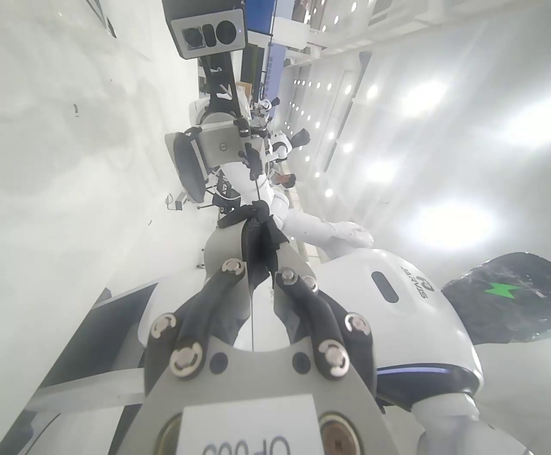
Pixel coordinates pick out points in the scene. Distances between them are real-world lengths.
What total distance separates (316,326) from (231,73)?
0.274 metres

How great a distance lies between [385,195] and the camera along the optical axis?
15.161 feet

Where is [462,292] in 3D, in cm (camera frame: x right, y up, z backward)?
(45.8, -15.4, -44.6)

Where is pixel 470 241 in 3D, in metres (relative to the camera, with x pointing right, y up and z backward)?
(3.698, -0.285, -3.454)

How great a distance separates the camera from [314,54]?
5559mm

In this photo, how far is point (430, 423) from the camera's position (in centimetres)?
31.4

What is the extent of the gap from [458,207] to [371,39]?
14.033ft

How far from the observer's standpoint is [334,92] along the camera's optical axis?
561.6cm

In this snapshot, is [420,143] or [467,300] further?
[420,143]

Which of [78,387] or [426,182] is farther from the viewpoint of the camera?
[426,182]

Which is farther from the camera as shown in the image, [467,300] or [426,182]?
[426,182]

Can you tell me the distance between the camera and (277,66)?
5123 millimetres

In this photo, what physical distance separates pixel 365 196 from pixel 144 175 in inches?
216.51

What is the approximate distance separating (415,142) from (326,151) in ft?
7.499

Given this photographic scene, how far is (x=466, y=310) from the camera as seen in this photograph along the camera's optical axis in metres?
0.429

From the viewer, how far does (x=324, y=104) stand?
5889 millimetres

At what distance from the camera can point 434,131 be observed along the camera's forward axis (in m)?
3.837

